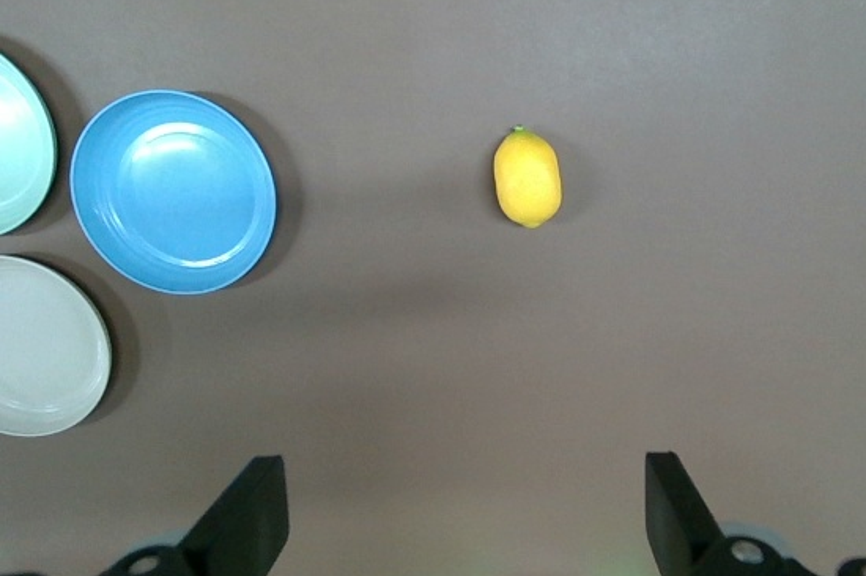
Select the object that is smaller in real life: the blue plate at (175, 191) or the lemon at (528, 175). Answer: The lemon
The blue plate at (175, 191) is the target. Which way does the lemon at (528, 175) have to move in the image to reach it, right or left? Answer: Left
